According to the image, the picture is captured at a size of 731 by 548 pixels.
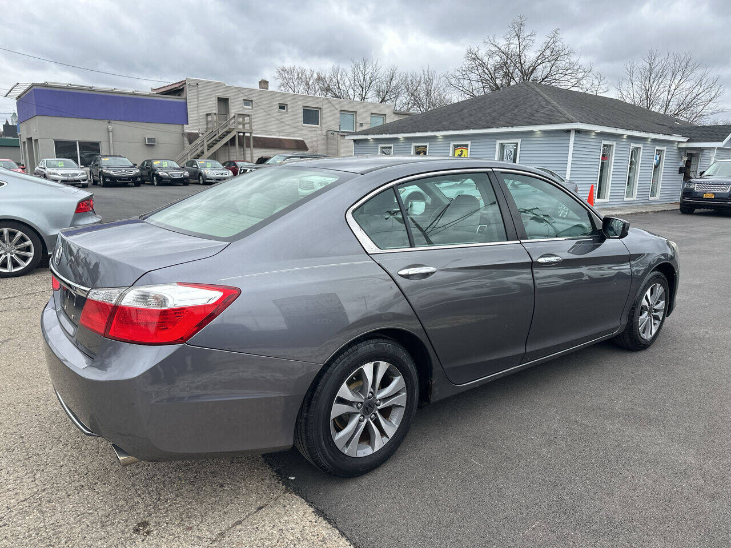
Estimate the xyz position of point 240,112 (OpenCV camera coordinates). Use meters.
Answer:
(-8.37, -10.77, 35.12)

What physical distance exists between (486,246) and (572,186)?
448 inches

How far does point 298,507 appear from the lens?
2.35 meters

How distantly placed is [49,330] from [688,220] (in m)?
18.2

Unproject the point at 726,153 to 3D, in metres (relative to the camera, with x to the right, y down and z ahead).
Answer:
(16.91, -5.63, 24.64)

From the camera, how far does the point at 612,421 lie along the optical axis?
3.20m

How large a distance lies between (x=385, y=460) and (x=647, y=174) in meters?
21.8

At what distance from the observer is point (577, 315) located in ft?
11.5

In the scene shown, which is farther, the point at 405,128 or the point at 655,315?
the point at 405,128

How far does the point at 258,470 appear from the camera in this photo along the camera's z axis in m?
2.63

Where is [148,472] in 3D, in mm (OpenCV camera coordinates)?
(-1067, 974, 2584)

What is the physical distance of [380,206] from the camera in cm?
268

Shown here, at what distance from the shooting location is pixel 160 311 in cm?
200

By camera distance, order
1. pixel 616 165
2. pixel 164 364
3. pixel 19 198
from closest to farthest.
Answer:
pixel 164 364, pixel 19 198, pixel 616 165

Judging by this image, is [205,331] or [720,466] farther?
[720,466]

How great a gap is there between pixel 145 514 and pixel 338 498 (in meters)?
0.84

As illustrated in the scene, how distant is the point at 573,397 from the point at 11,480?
3.24 m

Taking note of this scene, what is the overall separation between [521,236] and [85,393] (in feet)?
8.01

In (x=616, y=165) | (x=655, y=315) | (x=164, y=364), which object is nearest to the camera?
(x=164, y=364)

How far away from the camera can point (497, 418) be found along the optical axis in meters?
3.21

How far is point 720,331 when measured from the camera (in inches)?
196

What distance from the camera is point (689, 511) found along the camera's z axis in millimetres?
2357

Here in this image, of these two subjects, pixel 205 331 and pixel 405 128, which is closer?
pixel 205 331
